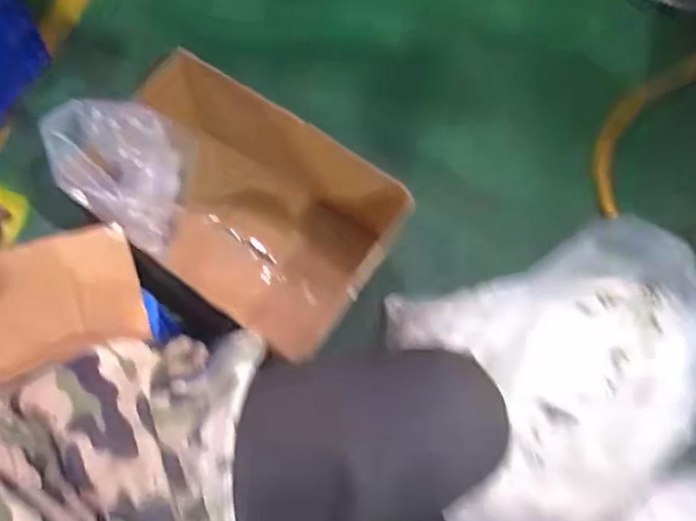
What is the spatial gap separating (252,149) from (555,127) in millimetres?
749

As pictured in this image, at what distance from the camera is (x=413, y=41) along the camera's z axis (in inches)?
46.88

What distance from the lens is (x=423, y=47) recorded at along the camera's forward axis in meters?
1.200

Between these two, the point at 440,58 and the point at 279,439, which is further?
the point at 440,58

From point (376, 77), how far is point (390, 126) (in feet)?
0.400

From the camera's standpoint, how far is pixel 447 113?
1.312 metres

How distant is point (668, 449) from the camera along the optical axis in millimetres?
631

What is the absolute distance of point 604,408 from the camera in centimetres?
64.4

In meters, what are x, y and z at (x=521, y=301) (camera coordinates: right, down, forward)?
(0.191, 0.046, 0.623)

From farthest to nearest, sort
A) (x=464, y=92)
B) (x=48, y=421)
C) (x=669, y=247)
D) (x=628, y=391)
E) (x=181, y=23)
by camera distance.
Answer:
(x=464, y=92), (x=181, y=23), (x=628, y=391), (x=669, y=247), (x=48, y=421)

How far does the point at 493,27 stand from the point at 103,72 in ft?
2.790

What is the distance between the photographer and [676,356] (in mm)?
638

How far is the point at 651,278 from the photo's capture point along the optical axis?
1.991ft

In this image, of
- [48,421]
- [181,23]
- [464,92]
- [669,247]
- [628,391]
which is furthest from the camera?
[464,92]

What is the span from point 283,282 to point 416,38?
64.0cm

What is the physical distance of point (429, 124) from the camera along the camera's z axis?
4.345 ft

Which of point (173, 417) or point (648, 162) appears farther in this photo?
point (648, 162)

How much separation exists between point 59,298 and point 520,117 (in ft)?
3.554

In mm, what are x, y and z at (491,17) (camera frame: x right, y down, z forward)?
(297, -512, 1164)

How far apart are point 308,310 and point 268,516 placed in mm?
360

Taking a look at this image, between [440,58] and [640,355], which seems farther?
[440,58]

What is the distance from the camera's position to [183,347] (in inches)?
17.69

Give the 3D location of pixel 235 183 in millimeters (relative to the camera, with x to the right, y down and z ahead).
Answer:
(-206, -140, 959)
